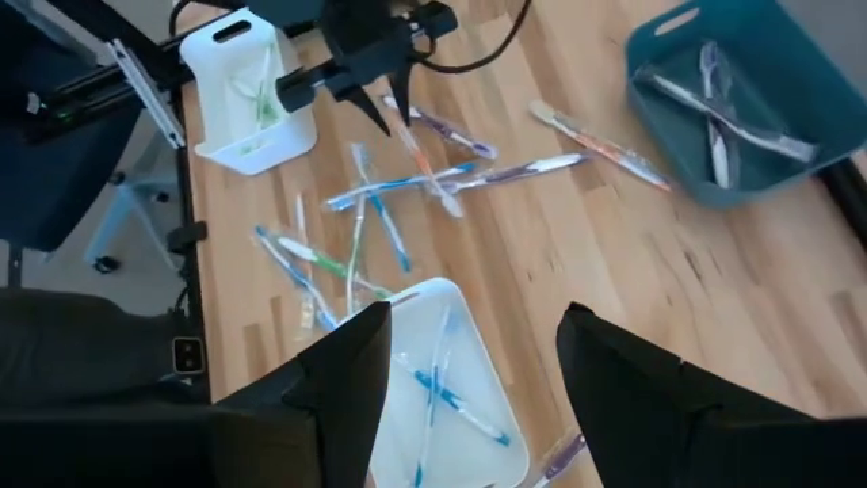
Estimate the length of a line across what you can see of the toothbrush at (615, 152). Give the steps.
Real span ≈ 17.9 cm
Opposite edges: (532, 104), (668, 183)
Span in the image = sqrt((668 - 532)^2 + (183 - 104)^2) = 157 px
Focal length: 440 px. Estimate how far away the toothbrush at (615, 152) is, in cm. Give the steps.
Distance from the camera = focal length * real span / span in the image = 440 * 17.9 / 157 = 50.2 cm
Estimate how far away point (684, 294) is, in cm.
44.5
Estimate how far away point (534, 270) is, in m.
0.486
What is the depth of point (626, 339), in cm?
8.4
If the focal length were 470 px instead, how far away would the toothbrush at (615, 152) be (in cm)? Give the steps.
Distance from the camera = focal length * real span / span in the image = 470 * 17.9 / 157 = 53.6 cm
